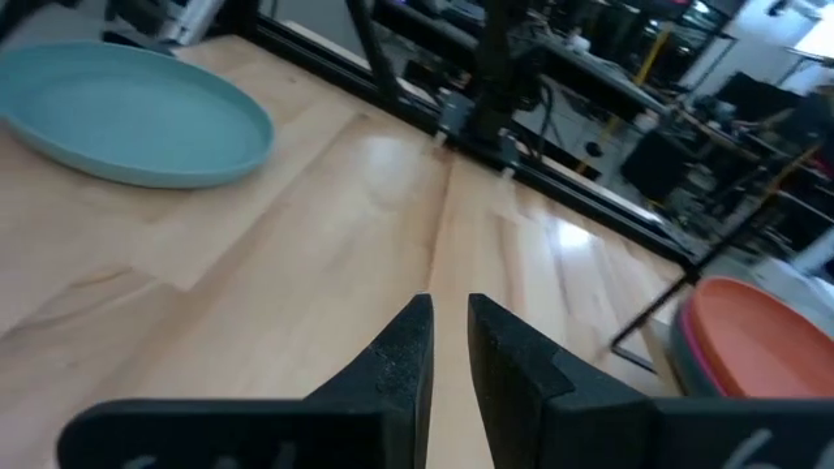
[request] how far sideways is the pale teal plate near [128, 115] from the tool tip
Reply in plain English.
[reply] Taken left-right from the claw, the pale teal plate near [128, 115] is located 23.5 cm to the left.
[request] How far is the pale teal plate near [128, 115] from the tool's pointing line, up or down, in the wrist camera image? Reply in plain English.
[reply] Relative to where the jaws point in the wrist view, the pale teal plate near [128, 115] is 3.0 cm up.
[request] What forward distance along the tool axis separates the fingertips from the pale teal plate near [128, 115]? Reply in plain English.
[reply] In the gripper's forward direction, the gap from the tips to the pale teal plate near [128, 115] measures 24.3 cm.
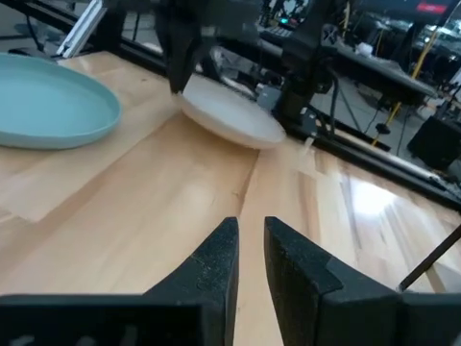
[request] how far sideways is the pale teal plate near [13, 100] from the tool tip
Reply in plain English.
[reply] Taken left-right from the claw, the pale teal plate near [13, 100] is located 23.8 cm to the left.
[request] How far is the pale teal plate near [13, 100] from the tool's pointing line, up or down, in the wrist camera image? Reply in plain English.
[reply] Relative to where the jaws point in the wrist view, the pale teal plate near [13, 100] is 1.4 cm up.
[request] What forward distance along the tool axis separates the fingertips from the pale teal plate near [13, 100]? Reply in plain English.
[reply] In the gripper's forward direction, the gap from the tips to the pale teal plate near [13, 100] measures 24.2 cm.
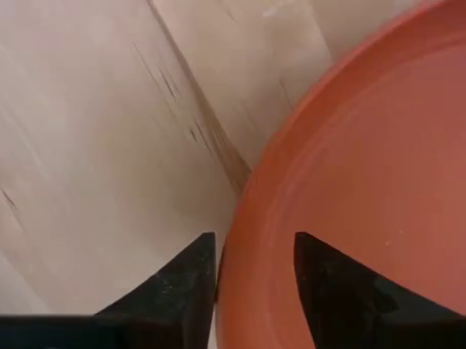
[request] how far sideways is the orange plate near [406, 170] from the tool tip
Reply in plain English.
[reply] Taken left-right from the claw, the orange plate near [406, 170] is located 5.6 cm to the right.
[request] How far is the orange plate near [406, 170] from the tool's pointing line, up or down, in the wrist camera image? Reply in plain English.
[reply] Relative to where the jaws point in the wrist view, the orange plate near [406, 170] is 1.8 cm up.
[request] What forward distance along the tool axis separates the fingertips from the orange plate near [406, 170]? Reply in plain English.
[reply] In the gripper's forward direction, the gap from the tips to the orange plate near [406, 170] measures 2.3 cm.
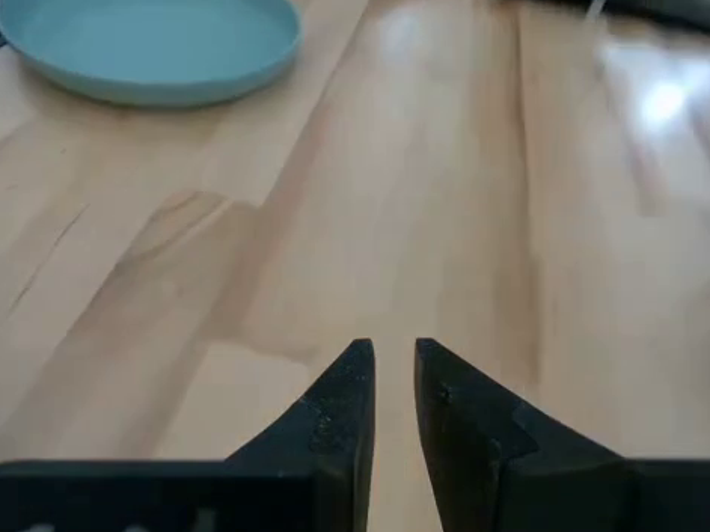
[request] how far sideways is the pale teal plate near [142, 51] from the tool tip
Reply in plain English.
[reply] Taken left-right from the claw, the pale teal plate near [142, 51] is located 14.8 cm to the left.
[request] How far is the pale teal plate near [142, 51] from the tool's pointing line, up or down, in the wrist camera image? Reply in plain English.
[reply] Relative to where the jaws point in the wrist view, the pale teal plate near [142, 51] is 8.0 cm up.
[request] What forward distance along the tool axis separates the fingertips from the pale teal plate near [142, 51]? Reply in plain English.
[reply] In the gripper's forward direction, the gap from the tips to the pale teal plate near [142, 51] measures 25.0 cm.
